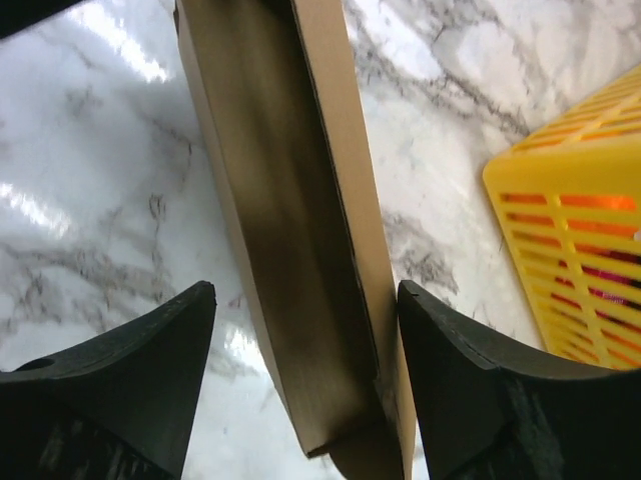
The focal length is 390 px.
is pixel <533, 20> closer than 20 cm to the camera No
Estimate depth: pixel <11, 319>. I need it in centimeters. 19.5 cm
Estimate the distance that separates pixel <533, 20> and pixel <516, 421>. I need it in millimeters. 292 mm
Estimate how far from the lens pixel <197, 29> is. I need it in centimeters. 12.5 cm
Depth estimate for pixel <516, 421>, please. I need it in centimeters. 6.1 cm
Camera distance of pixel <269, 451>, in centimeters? 25.1 cm
